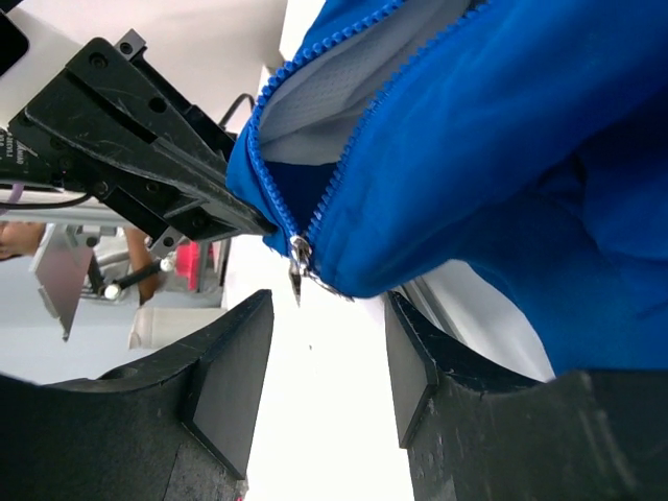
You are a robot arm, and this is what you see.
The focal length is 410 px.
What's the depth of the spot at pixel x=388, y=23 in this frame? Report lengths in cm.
12.9

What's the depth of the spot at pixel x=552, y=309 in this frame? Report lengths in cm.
14.3

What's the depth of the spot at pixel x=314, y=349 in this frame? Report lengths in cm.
39.6

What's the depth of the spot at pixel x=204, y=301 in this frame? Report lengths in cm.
143.0

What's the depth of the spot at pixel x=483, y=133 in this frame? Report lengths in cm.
10.0

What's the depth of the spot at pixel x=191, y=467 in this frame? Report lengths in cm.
7.2

